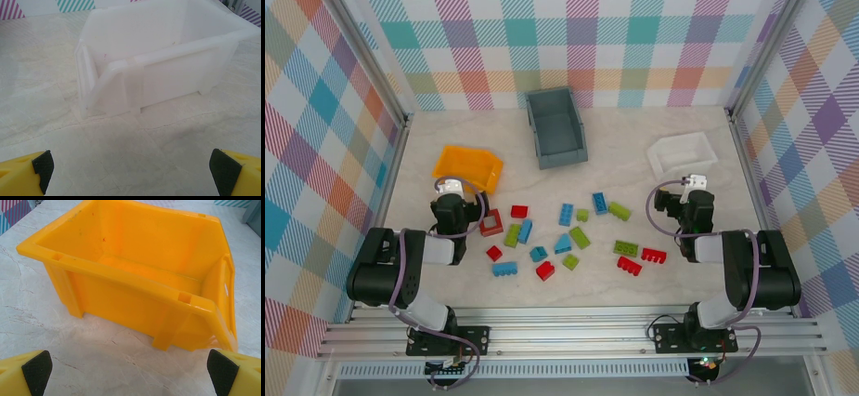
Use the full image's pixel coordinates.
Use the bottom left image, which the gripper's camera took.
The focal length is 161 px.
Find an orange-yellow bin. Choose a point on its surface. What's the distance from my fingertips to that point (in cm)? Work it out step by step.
Where the fingertips would meet: at (129, 359), depth: about 9.3 cm
Orange-yellow bin: at (134, 269), depth: about 21.7 cm
Ahead = object depth - fingertip depth = 21.7 - 9.3 = 12.4 cm
Right of the fingertips: about 0.8 cm
Down from the fingertips: about -7.4 cm
Straight-line distance = sqrt(ahead^2 + right^2 + down^2) = sqrt(12.4^2 + 0.8^2 + (-7.4)^2) = 14.5 cm
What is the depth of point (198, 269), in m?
0.198
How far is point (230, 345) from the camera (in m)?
0.107
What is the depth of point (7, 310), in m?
0.173
